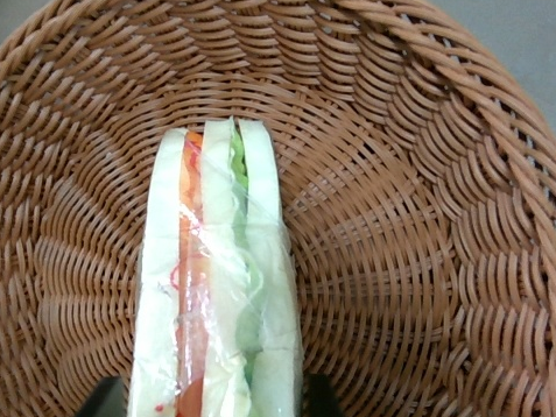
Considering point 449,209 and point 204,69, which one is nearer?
point 449,209

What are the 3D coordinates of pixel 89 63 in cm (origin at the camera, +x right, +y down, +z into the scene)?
(-8.9, -6.9, 20.9)

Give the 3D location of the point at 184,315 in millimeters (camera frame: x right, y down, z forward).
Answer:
(-28, 32, 133)

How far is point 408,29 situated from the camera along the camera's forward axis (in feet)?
0.532

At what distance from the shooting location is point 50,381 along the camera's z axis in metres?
0.240

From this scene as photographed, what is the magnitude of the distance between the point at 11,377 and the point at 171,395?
165mm

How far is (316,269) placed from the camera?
214 millimetres

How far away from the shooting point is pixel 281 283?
0.483 ft

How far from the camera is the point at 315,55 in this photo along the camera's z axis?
0.655 ft

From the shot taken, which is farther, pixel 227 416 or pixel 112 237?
pixel 112 237

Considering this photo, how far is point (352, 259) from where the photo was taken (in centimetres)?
21.2

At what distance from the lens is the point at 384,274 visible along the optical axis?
0.683ft

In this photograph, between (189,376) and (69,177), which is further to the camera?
(69,177)

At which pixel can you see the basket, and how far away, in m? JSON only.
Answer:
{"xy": [450, 174], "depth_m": 0.191}

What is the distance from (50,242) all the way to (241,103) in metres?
0.133

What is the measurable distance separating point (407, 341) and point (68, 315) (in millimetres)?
176

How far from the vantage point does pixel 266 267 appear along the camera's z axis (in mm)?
149

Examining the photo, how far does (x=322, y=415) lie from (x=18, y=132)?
0.195 m
